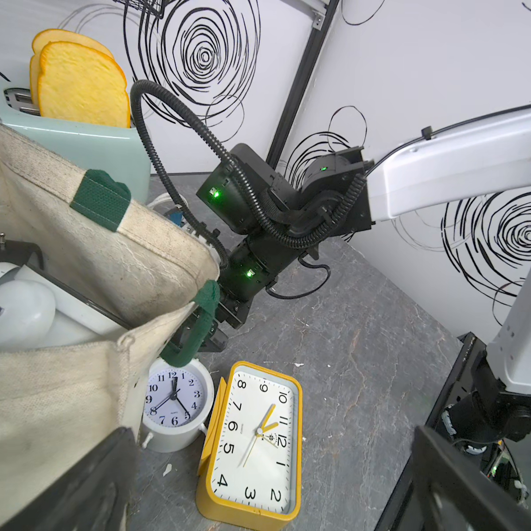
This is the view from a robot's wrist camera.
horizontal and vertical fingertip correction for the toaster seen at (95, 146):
24.3 cm to the left and 4.5 cm up
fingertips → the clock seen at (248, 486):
25.2 cm
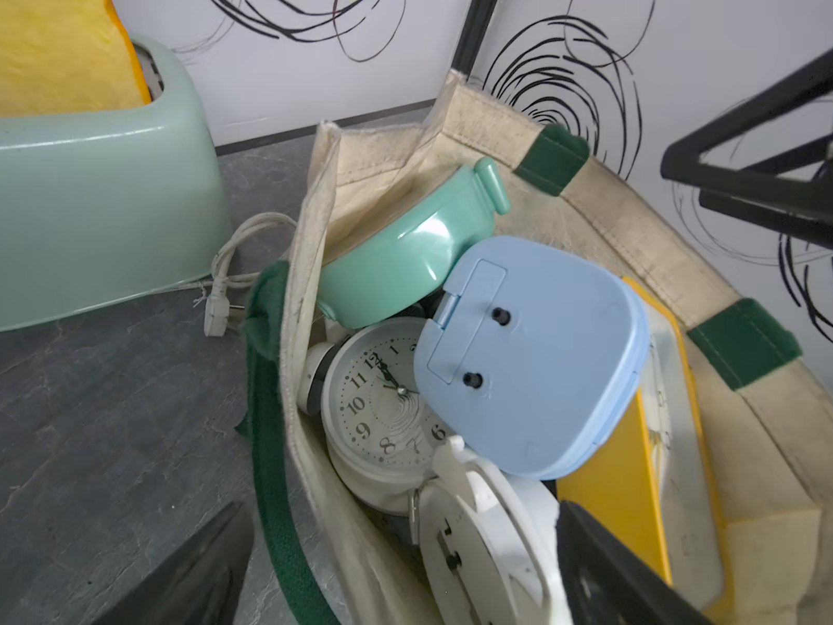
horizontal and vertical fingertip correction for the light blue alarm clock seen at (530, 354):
5.2 cm to the right and 1.0 cm up
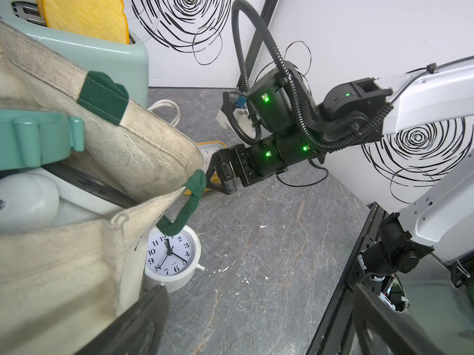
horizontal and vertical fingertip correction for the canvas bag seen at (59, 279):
10.2 cm to the left and 0.1 cm up
